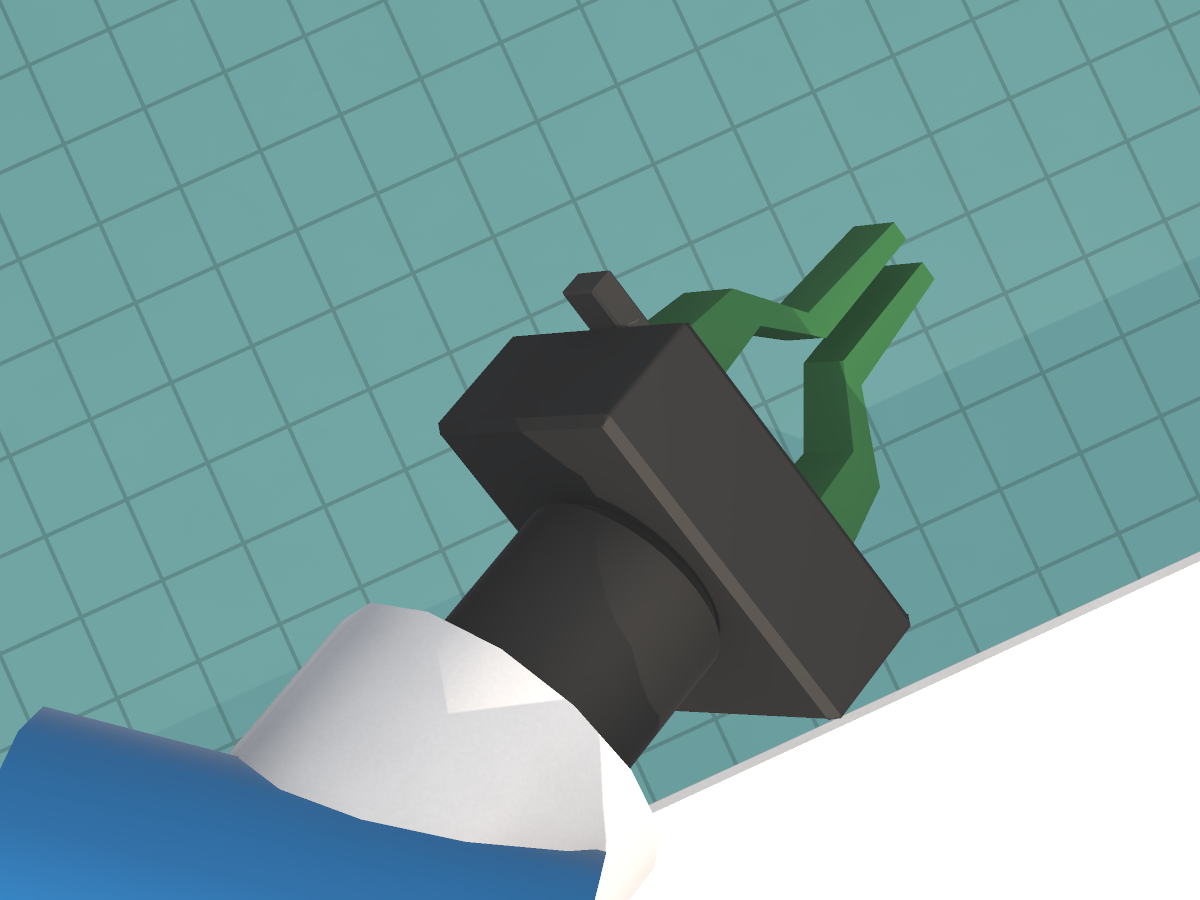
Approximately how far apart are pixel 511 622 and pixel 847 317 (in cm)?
10.7

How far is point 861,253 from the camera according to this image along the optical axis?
71.8cm

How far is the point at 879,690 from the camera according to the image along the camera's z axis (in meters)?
1.551

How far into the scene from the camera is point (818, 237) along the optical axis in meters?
1.569

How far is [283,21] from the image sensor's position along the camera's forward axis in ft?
5.176

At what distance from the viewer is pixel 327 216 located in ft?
5.151

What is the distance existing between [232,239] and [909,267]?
0.870 meters

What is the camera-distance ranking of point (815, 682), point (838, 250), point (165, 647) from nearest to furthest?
point (815, 682), point (838, 250), point (165, 647)

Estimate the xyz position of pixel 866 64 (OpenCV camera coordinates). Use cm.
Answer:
(11.1, -16.0, 157.6)

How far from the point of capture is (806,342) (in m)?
1.565

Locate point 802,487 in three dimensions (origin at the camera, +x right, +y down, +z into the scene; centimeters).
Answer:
(3.6, 0.7, 68.0)

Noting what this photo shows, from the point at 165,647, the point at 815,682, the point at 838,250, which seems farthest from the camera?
the point at 165,647

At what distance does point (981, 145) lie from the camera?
5.159ft

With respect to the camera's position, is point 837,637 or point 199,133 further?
point 199,133

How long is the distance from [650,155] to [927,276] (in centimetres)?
85.2

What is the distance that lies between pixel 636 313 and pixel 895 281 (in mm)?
65

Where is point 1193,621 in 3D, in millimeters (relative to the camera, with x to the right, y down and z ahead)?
(136, 39, 867)

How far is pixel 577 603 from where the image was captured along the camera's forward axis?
0.662 metres

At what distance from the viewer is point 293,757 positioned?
2.082 ft

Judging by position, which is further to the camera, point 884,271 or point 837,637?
point 884,271

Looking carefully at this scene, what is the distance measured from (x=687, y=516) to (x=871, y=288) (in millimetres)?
87

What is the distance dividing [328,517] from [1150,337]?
347 mm
